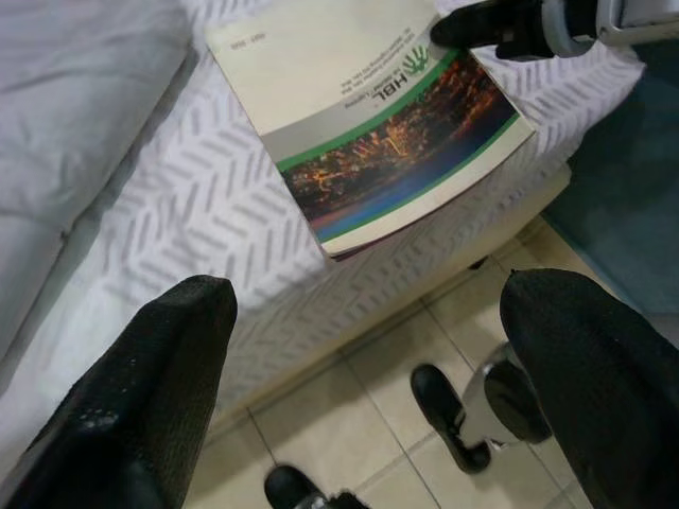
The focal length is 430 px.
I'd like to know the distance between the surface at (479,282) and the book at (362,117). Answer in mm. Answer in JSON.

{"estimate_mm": 539}

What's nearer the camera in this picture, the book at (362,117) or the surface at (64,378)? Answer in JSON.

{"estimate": "surface at (64,378)"}

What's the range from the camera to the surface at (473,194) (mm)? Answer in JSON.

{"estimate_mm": 426}

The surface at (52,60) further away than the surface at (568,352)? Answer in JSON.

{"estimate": true}

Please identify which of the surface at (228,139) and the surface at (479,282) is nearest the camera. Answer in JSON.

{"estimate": "surface at (228,139)"}

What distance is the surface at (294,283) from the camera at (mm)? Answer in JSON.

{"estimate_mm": 357}

